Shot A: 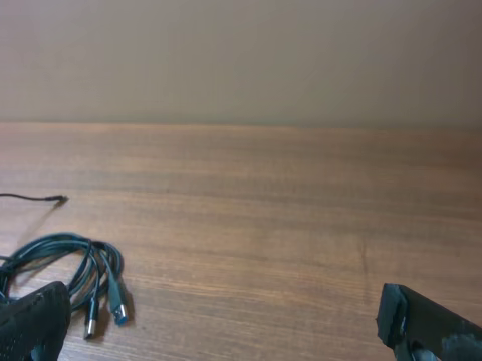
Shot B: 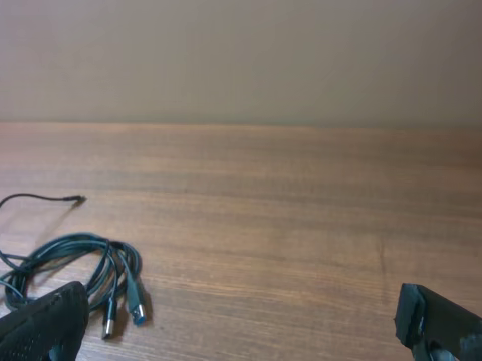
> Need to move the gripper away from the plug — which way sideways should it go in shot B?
Right.
